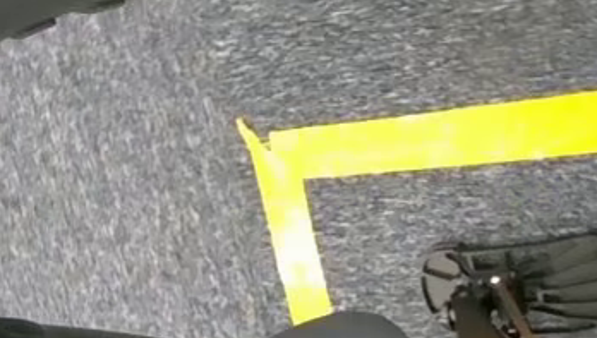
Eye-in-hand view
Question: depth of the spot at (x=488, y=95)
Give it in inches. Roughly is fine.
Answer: 28in or so.

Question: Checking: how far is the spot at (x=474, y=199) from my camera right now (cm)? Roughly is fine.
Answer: Roughly 76cm from the viewpoint.

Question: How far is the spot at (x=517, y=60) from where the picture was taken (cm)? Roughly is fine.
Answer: Roughly 69cm from the viewpoint.

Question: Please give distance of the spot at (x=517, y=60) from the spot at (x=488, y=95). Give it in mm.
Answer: Best guess: 47mm.

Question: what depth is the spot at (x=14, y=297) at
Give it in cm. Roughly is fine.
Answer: 124cm from the camera.

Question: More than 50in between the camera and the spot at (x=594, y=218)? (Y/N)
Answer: N

